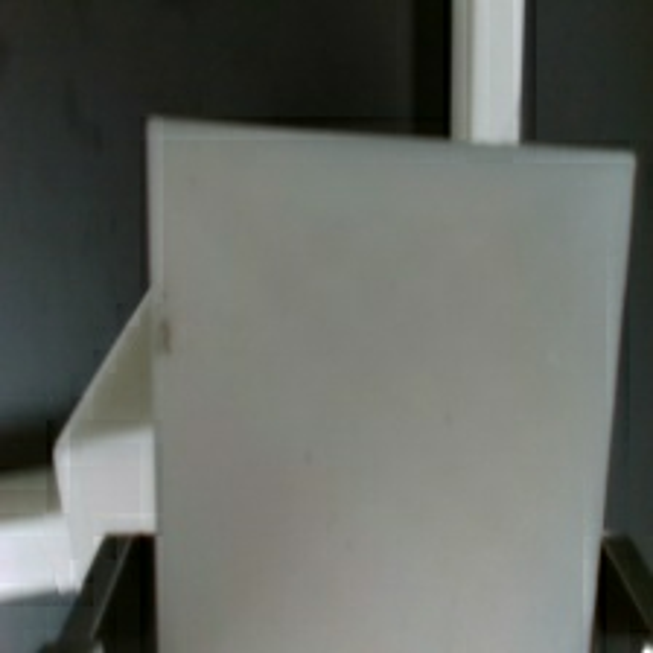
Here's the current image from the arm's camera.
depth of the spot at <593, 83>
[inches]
9 in, roughly.
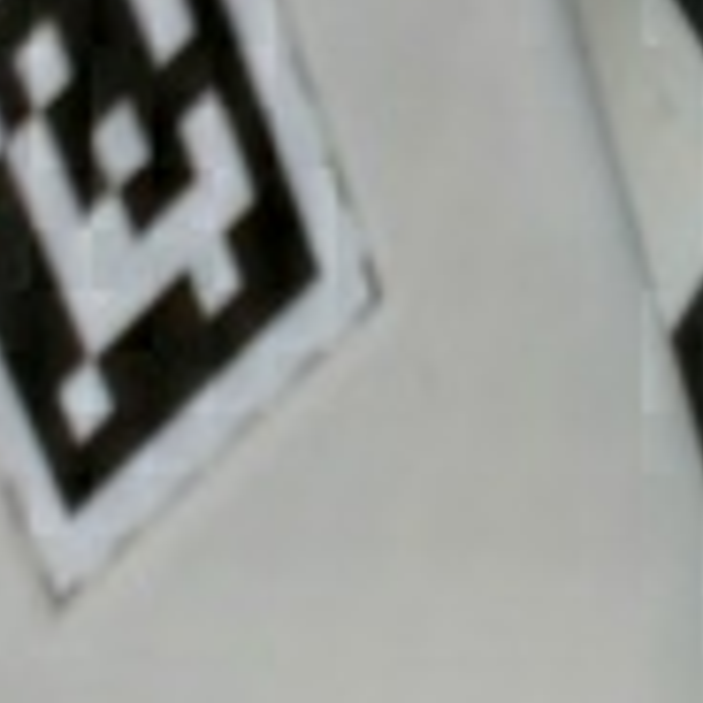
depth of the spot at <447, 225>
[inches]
3 in, roughly.
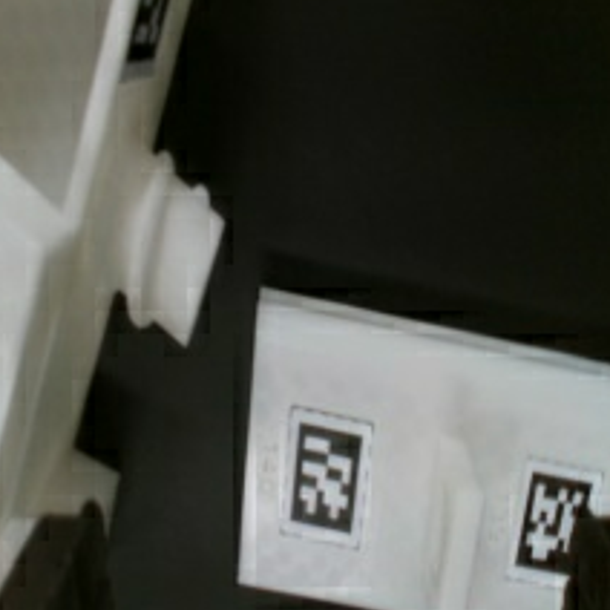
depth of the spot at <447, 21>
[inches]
5 in, roughly.
